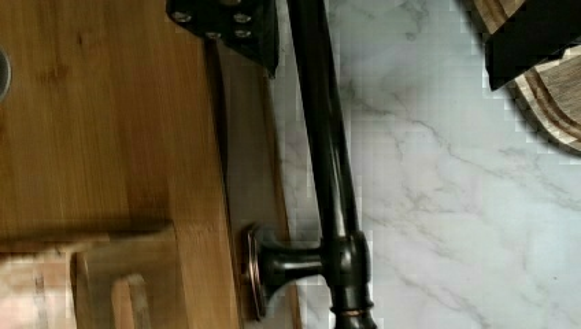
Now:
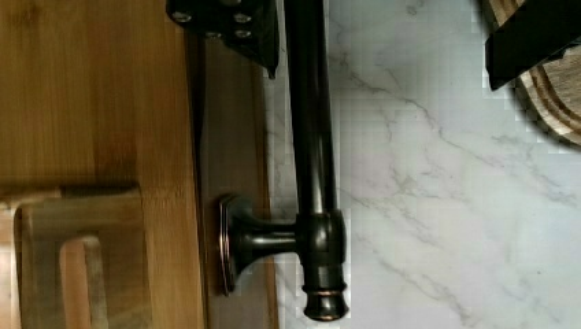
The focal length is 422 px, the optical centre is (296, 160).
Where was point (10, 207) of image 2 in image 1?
[60, 252]
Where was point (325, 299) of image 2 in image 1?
[353, 319]
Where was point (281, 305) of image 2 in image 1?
[304, 326]
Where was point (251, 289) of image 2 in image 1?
[279, 314]
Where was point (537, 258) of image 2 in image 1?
[553, 264]
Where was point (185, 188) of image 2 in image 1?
[217, 222]
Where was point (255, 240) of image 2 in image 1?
[283, 265]
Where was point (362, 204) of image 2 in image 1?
[378, 223]
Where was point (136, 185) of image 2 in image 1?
[170, 222]
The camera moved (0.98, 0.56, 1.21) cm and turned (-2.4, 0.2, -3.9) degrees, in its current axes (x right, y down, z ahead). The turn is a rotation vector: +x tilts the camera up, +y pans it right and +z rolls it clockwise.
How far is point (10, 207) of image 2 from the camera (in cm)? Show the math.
Match in image 1: (60, 252)
Lens distortion: small
With the camera's turn undone = (60, 252) rotated by (2.4, -0.2, 3.9) degrees = (55, 218)
Shift in x = 55 - 10 = 45 px
Pixels from centre = 55 - 296 = -241 px
Depth = (focal length * move right - pixels from centre * move ahead) / shift = (422 * 0.98 - (-241) * 1.21) / 45 = (413.56 - (-291.61)) / 45 = 705.17 / 45 = 15.7 cm
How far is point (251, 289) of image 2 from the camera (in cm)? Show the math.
Match in image 1: (279, 314)
Lens distortion: small
With the camera's turn undone = (279, 314) rotated by (2.4, -0.2, 3.9) degrees = (268, 293)
Shift in x = 268 - 251 = 17 px
Pixels from centre = 268 - 296 = -28 px
Depth = (focal length * move right - pixels from centre * move ahead) / shift = (422 * 0.98 - (-28) * 1.21) / 17 = (413.56 - (-33.88)) / 17 = 447.44 / 17 = 26.3 cm
